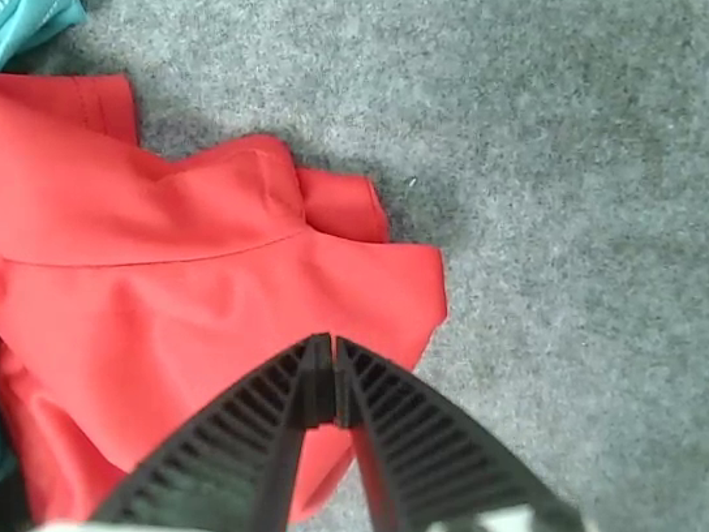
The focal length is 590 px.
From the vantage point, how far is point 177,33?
0.184 m

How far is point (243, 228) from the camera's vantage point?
162 mm

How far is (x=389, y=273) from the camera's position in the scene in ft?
0.548

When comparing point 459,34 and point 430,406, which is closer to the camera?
point 430,406

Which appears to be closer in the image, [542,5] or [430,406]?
[430,406]

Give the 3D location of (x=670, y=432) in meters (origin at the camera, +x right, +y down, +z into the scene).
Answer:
(0.125, 0.066, 0.238)

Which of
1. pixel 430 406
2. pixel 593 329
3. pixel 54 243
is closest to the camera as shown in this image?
pixel 430 406

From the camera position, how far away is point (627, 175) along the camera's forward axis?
20.0 centimetres

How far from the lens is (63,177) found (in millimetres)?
152

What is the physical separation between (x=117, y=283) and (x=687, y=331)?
0.197 m

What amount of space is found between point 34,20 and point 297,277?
9.9 cm

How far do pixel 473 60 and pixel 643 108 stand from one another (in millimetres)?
58

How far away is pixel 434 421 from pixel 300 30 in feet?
0.437

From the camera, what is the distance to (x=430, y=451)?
9.4cm

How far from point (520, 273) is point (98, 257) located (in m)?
0.140

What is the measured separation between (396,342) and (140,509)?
99 mm

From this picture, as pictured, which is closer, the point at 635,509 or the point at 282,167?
the point at 282,167

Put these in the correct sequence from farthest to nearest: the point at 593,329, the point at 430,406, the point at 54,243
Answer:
the point at 593,329 > the point at 54,243 > the point at 430,406

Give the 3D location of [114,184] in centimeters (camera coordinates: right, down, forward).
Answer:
(-6.4, -2.2, 15.7)

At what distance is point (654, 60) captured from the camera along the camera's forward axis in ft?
0.608

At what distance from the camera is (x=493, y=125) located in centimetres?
19.4

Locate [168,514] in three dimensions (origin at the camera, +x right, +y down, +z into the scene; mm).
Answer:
(-25, 34, 82)

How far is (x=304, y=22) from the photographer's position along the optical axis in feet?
0.600
